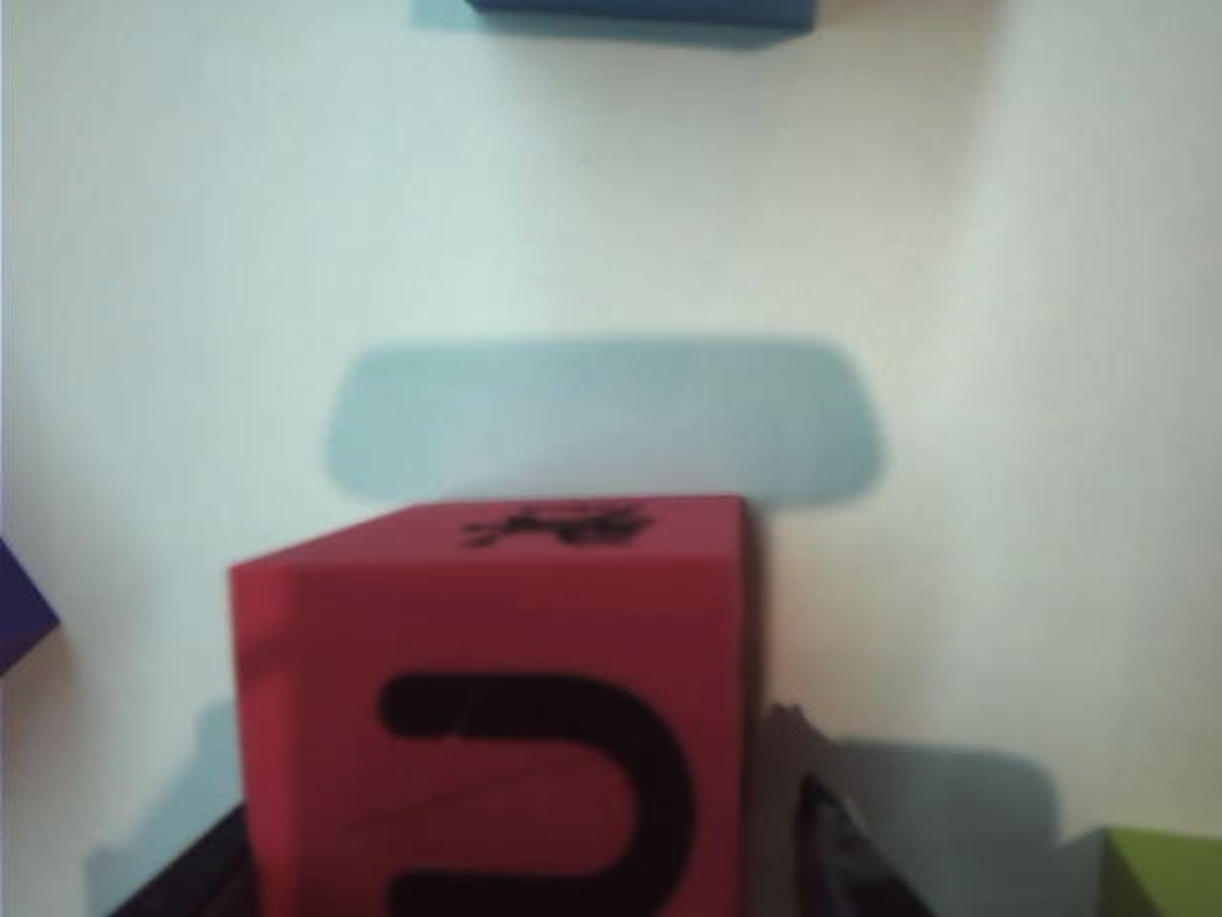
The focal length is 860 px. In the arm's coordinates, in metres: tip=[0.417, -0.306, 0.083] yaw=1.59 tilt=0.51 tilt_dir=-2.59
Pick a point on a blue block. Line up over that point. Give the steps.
Blue block: pixel (27, 619)
Spot straight below the gripper: (542, 808)
Gap right in the image ≈ -0.107 m
Gap up in the image ≈ 0.004 m
Image right, in the arm's axes = (cos(yaw), sin(yaw)) = (cos(1.59), sin(1.59)) = (-0.019, 1.000)
Image up, in the arm's axes = (-sin(yaw), cos(yaw)) = (-1.000, -0.019)
Move = gap right * image right + gap up * image up = -0.107 * (-0.019, 1.000) + 0.004 * (-1.000, -0.019) = (-0.002, -0.107) m
New position = tip + move = (0.417, -0.306) + (-0.002, -0.107) = (0.415, -0.413) m
Length of the move = sqrt((-0.002)^2 + (-0.107)^2) = 0.107 m
Lined up already (within 0.02 m)? 0.107 >= 0.02, so no
